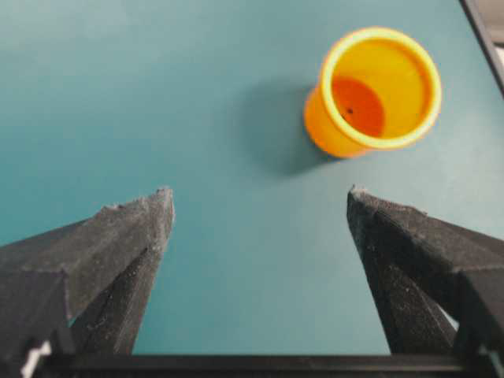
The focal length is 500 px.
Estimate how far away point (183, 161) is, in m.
0.28
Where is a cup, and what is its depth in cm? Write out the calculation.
Location: (375, 90)
Endpoints: (305, 102), (440, 77)
Span in the image = √((440 - 305)² + (102 - 77)²) = 137 px
Actual span ≈ 7.3 cm
Depth = focal length × actual span / span in the image = 500 × 7.3 / 137 = 26.6 cm
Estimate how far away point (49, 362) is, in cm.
8.7
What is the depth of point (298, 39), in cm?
30.5
